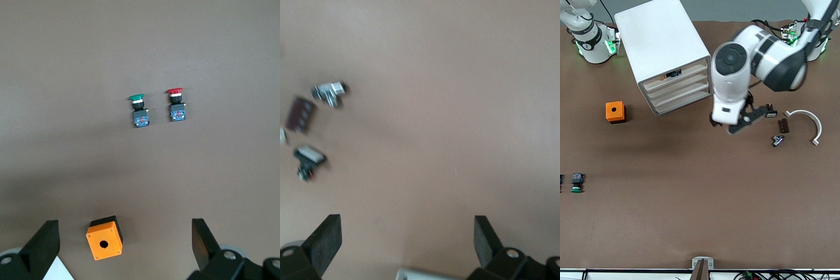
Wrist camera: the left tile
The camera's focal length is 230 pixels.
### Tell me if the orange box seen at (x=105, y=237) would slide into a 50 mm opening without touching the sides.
no

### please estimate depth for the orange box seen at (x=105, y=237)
575 mm

